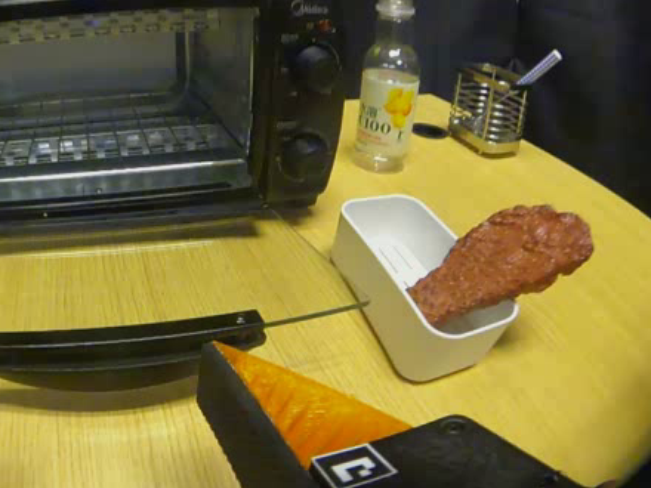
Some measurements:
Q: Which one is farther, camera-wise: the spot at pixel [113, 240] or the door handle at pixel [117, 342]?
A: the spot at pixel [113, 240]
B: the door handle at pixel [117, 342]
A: A
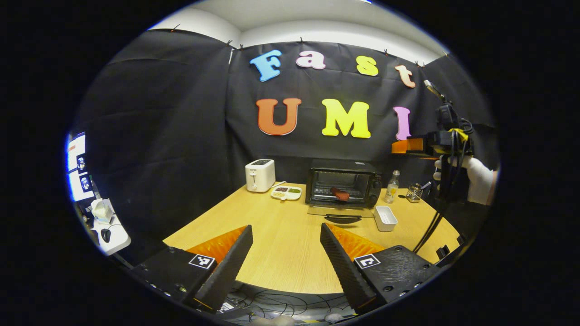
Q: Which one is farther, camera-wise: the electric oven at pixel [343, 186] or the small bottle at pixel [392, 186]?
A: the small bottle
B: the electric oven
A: B
